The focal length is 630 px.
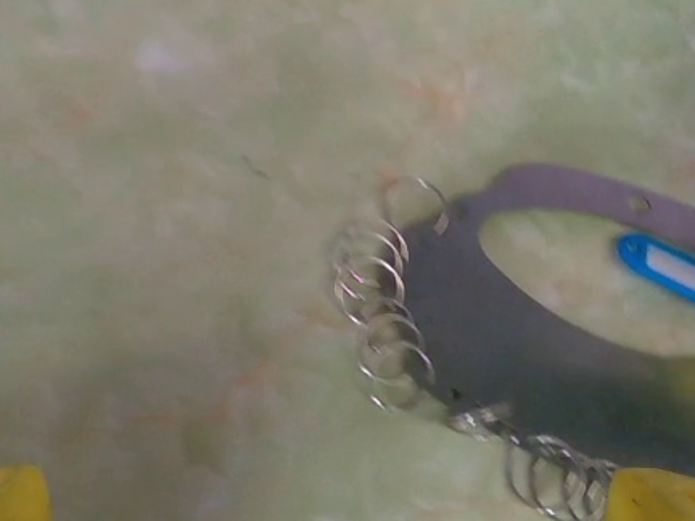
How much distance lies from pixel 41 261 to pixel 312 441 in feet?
0.359

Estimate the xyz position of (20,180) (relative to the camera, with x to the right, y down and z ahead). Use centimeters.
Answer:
(-11.7, -2.9, 22.1)

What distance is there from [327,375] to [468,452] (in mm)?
52

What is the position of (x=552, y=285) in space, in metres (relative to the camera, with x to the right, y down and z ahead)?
(0.077, 0.009, 0.241)

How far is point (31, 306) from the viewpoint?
20.2cm

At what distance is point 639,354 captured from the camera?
0.234 meters

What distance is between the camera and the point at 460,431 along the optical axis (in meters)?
0.210

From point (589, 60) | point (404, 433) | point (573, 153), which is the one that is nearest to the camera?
point (404, 433)

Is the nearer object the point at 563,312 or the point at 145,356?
the point at 145,356

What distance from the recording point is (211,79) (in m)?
0.255

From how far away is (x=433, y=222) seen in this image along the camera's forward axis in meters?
0.244

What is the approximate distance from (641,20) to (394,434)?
0.246 m

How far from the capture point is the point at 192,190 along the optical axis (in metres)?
0.231

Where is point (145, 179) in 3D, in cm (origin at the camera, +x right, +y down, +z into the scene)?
(-7.5, -3.0, 23.0)

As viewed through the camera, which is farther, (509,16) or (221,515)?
(509,16)

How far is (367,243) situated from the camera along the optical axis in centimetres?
23.5

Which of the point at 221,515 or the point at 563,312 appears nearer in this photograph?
the point at 221,515

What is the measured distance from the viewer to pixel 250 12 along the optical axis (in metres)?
0.275

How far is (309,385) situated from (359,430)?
0.071 feet

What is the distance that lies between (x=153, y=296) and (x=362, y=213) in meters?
0.083

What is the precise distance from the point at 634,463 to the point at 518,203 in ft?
0.339

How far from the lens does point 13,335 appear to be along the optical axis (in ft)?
0.645

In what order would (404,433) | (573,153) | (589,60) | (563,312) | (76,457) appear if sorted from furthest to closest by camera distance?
(589,60), (573,153), (563,312), (404,433), (76,457)
